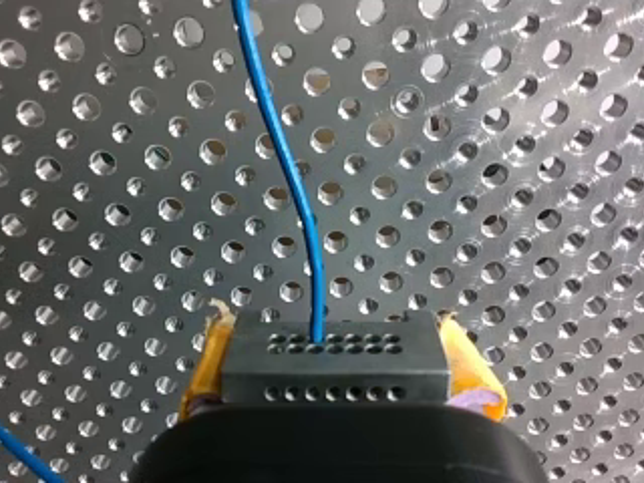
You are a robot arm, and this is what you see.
> distance camera the perforated table near (548, 202)
227 mm
> Distance between the surface at (220, 284) and the perforated table near (548, 202) please
130 mm
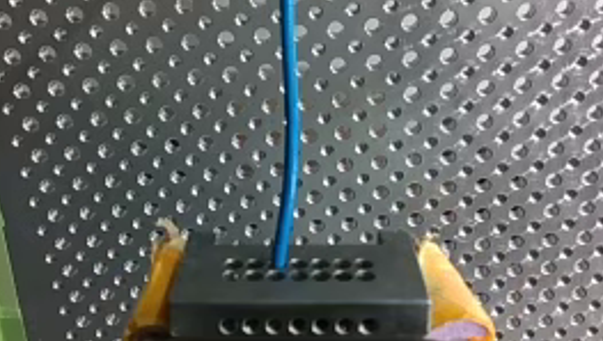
> distance camera the surface at (12, 296)
450 mm
> Distance between the surface at (12, 296) and the surface at (198, 113) please
181 mm
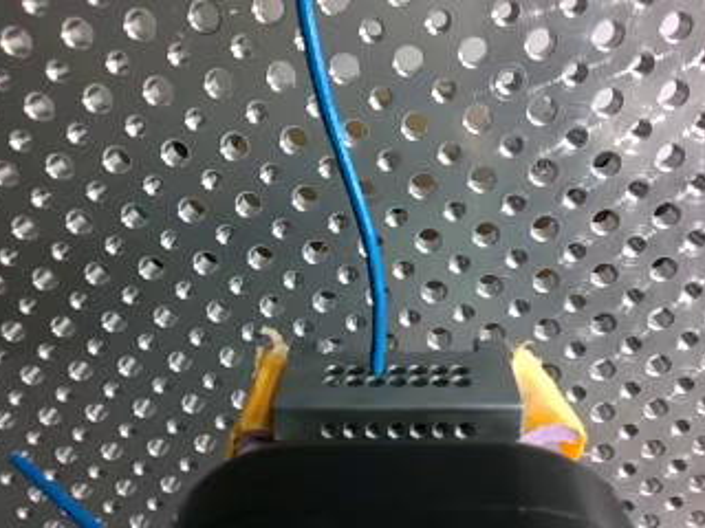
> distance camera the table near (631, 221)
223 mm
> Distance between the surface at (523, 205) and the table near (631, 221) please
37 mm
